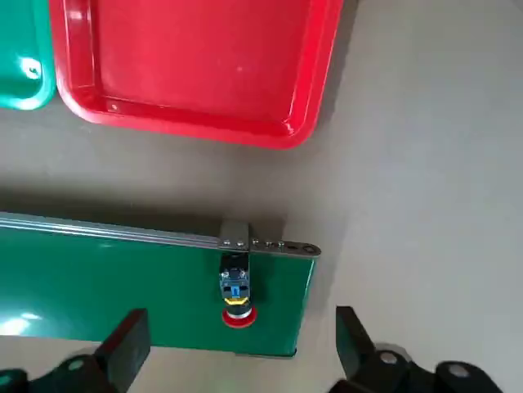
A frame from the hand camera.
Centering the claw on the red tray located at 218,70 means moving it 1.5 in left and 6.6 in up.
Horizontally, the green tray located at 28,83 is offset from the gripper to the left.
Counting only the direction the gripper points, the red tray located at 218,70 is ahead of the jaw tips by 7.9 in.
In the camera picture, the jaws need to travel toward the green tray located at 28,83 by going up.
